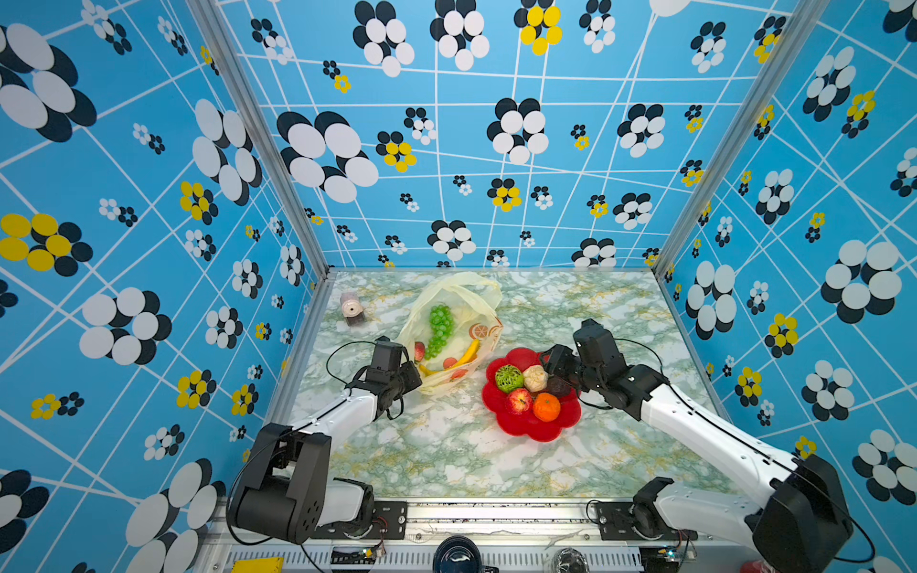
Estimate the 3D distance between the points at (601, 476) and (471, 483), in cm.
30.2
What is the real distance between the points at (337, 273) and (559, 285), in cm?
76.1
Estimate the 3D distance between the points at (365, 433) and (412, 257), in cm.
60.8
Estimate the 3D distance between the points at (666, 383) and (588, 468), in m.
0.371
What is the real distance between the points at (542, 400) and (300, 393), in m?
0.641
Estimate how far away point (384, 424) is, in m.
0.888
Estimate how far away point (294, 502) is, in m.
0.425
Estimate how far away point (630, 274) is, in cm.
121.8
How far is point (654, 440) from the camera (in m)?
0.861
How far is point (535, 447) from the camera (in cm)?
85.0
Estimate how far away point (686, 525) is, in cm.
59.1
